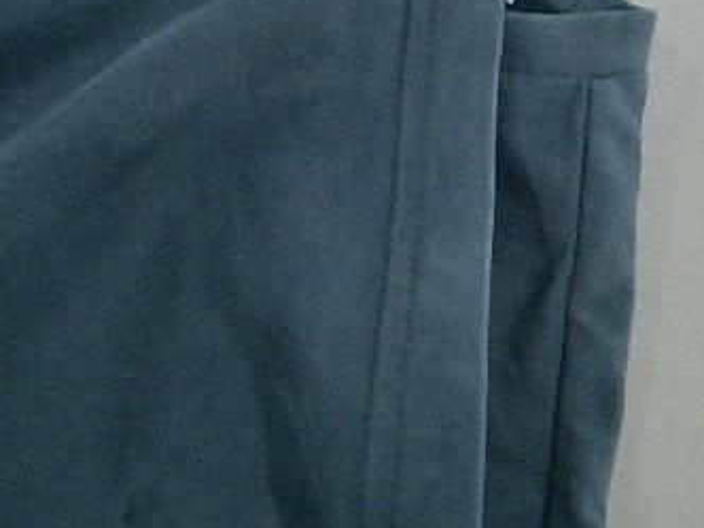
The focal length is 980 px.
Judging by eye, pixel 24,452 is two hundred thirteen millimetres from the camera.
Straight-line distance, pixel 41,153 to pixel 423,166: eighty-seven millimetres.
The camera depth at pixel 117,454 is two hundred fifteen millimetres.
